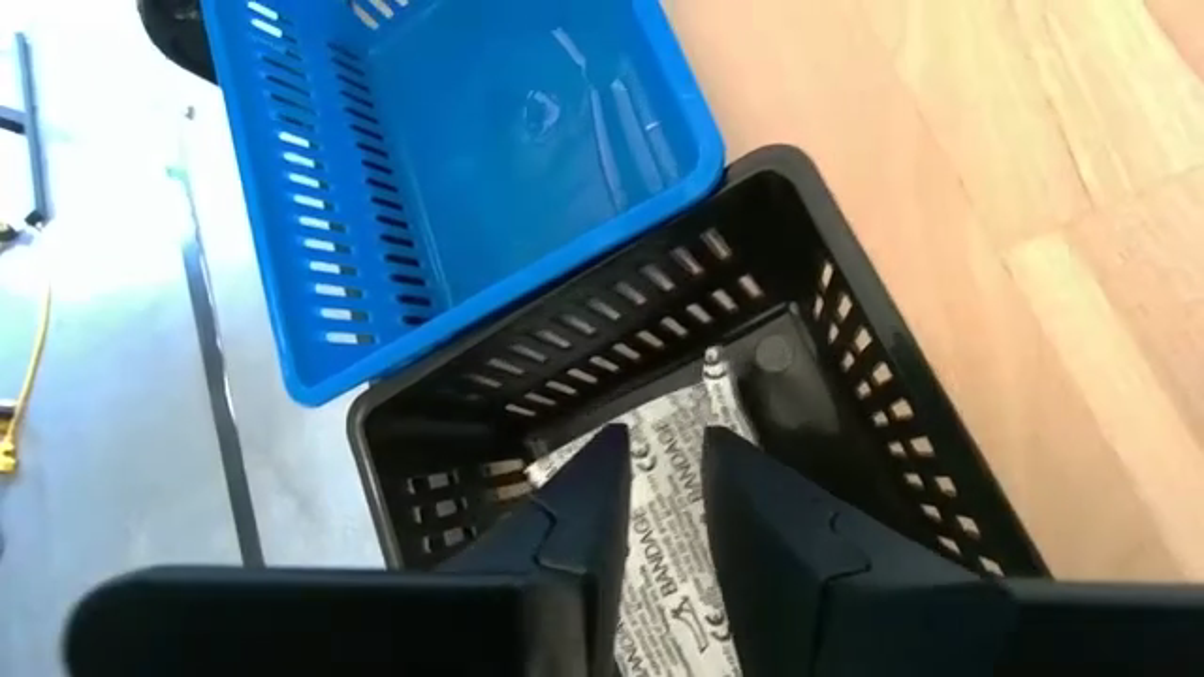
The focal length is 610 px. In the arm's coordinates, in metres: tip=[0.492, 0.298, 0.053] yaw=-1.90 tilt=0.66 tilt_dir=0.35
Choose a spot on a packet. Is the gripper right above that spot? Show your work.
Packet: pixel (674, 508)
Where the gripper would land: (734, 446)
Offset right in the picture ≈ -0.016 m
Offset up in the picture ≈ -0.016 m
Picture right, in the arm's axes = (cos(yaw), sin(yaw)) = (cos(-1.90), sin(-1.90)) = (-0.323, -0.946)
Picture up, in the arm's axes = (-sin(yaw), cos(yaw)) = (0.946, -0.323)
Move = offset right × picture right + offset up × picture up = -0.016 × (-0.323, -0.946) + (-0.016) × (0.946, -0.323) = (-0.010, 0.020) m
Target = tip + move = (0.492, 0.298) + (-0.010, 0.020) = (0.482, 0.318) m
Length of the move = √((-0.010)² + 0.020²) = 0.022 m
Lined up (within 0.02 m)? 0.022 ≥ 0.02, so no
